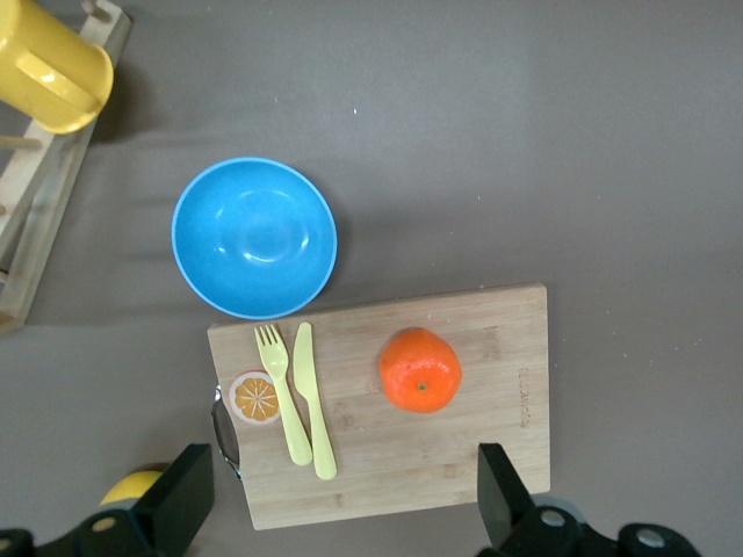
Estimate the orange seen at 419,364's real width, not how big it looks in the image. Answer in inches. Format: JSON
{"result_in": 2.9}
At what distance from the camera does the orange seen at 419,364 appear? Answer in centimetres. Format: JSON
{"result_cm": 38.6}
